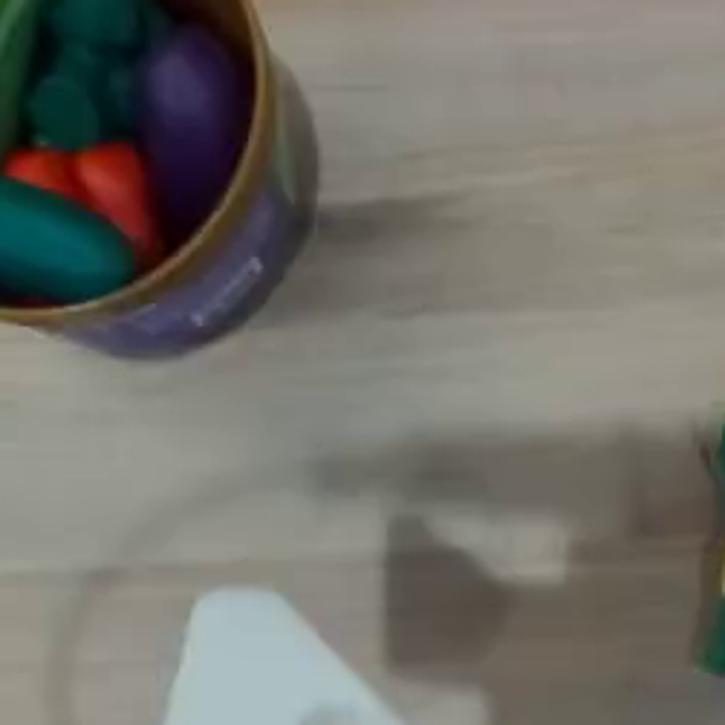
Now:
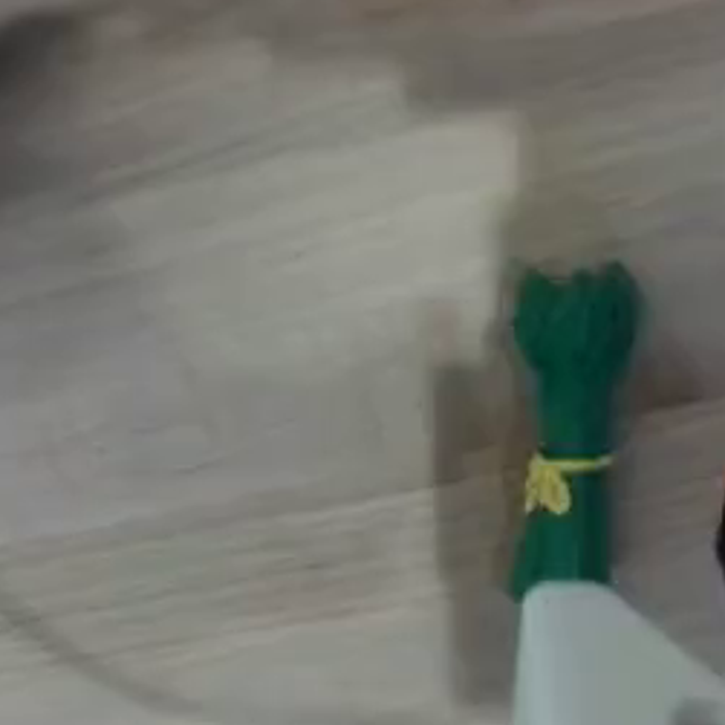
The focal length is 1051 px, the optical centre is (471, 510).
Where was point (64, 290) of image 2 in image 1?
[360, 375]
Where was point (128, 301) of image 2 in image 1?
[403, 390]
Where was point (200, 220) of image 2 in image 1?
[467, 342]
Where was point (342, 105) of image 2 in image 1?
[581, 280]
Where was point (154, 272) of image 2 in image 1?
[426, 373]
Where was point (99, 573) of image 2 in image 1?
[335, 588]
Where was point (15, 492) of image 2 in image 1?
[287, 515]
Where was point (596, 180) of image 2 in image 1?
out of view
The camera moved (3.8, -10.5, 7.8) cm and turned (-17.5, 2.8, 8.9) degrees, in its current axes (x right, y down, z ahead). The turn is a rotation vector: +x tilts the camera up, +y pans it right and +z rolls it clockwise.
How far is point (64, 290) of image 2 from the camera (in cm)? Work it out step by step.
Match in image 1: (360, 375)
Lens distortion: small
With the camera's turn undone = (360, 375) rotated by (17.5, -2.8, -8.9) degrees = (247, 49)
Shift in y = 49 - 290 = -241 px
Pixels from centre = 49 - 510 = -461 px
Depth = (focal length · move down - pixels from centre · move ahead) / shift = (1051 · (-10.5) - (-461) · 7.8) / (-241) = (-11035.5 - (-3595.8)) / (-241) = -7439.7 / (-241) = 30.9 cm
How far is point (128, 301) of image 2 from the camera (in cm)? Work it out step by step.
Match in image 1: (403, 390)
Lens distortion: small
With the camera's turn undone = (403, 390) rotated by (17.5, -2.8, -8.9) degrees = (297, 60)
Shift in y = 60 - 301 = -241 px
Pixels from centre = 60 - 510 = -450 px
Depth = (focal length · move down - pixels from centre · move ahead) / shift = (1051 · (-10.5) - (-450) · 7.8) / (-241) = (-11035.5 - (-3510)) / (-241) = -7525.5 / (-241) = 31.2 cm
